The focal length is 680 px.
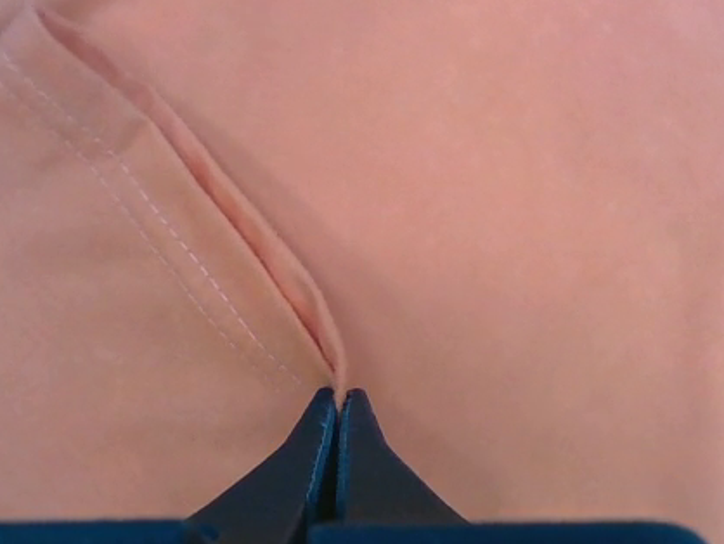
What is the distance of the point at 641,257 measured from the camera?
0.17 m

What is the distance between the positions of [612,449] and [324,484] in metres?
0.10

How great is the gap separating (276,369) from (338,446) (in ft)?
0.18

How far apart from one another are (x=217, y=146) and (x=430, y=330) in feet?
0.22

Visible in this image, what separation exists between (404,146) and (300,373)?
6.0cm

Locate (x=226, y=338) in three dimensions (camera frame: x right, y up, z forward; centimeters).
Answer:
(-3.2, -1.6, 16.1)

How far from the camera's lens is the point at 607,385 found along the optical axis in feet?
0.55

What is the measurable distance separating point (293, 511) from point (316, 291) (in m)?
0.08

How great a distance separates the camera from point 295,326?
0.16m

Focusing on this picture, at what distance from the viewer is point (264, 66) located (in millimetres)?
166

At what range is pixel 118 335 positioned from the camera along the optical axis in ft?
0.52

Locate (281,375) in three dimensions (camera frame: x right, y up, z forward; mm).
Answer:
(-19, -25, 161)

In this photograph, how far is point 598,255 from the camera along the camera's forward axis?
0.552ft

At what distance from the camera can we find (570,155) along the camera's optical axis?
0.554 feet

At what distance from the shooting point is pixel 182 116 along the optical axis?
16.4cm

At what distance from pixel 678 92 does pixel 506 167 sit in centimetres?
4.8

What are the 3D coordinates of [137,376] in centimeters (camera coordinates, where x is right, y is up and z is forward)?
(-5.3, -2.5, 15.9)

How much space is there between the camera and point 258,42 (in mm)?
166
